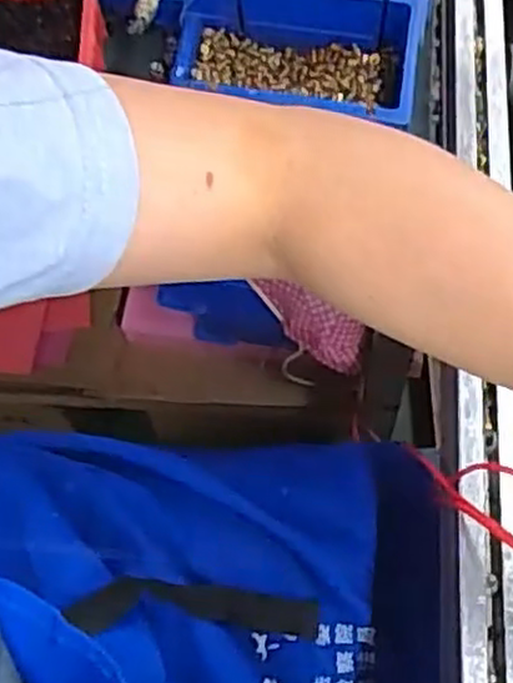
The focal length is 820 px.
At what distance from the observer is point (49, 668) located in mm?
296

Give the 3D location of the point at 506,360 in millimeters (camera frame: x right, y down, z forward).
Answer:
(87, 6, 277)

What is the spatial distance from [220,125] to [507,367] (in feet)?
0.438

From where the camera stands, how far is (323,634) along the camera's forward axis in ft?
1.941

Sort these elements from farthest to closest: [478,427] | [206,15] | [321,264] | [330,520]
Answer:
1. [330,520]
2. [206,15]
3. [478,427]
4. [321,264]

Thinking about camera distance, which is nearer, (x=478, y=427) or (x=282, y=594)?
(x=478, y=427)

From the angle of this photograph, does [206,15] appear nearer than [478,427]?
No

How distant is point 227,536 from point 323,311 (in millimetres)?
196

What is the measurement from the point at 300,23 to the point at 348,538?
1.210ft

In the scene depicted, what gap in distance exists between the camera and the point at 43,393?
0.898 meters

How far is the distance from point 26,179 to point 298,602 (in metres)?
0.415

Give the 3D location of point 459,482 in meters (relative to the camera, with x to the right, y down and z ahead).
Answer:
(0.121, 0.083, 0.479)

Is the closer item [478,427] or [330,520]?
[478,427]

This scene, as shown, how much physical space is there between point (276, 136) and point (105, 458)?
356mm

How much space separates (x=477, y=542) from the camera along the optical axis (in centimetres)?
47.3

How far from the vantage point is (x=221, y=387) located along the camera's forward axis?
2.918 feet

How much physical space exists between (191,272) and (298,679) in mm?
384

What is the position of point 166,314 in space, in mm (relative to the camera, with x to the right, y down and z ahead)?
(-90, -31, 879)

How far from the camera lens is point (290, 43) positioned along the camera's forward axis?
1.822ft

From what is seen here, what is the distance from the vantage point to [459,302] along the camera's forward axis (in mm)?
279

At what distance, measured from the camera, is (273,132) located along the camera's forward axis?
0.296 m

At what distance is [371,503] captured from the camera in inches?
25.49

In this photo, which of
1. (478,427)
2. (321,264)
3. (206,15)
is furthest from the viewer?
(206,15)
